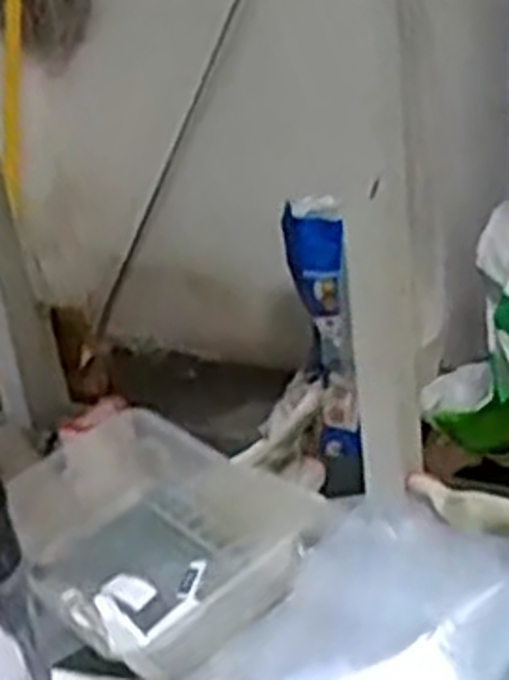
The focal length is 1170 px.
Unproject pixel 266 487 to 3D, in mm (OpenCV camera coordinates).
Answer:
(9, 103, 805)

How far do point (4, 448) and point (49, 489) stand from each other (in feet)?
0.150

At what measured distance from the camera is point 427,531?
0.710 meters

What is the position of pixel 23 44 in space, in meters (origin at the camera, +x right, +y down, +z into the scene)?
(-0.495, -0.638, 2.705)

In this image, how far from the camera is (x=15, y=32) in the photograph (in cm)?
265.5

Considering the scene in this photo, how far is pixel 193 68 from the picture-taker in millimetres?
2581

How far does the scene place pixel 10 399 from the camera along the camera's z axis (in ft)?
3.062

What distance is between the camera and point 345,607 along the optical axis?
674 millimetres

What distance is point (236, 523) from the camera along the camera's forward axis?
810 millimetres

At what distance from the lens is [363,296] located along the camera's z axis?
2.366ft

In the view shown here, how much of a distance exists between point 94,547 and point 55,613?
3.53 inches

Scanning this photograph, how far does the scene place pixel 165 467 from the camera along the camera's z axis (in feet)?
2.841

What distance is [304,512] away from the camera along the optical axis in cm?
78.9

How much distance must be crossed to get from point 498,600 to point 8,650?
0.288m

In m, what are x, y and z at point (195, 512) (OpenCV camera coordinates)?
(-0.041, 0.123, 0.833)
